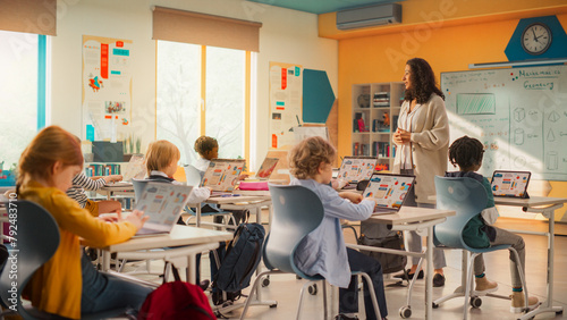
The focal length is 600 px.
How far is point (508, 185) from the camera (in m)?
3.947
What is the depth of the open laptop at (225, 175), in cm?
422.3
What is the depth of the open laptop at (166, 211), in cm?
232.8
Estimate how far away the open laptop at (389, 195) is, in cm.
303.9
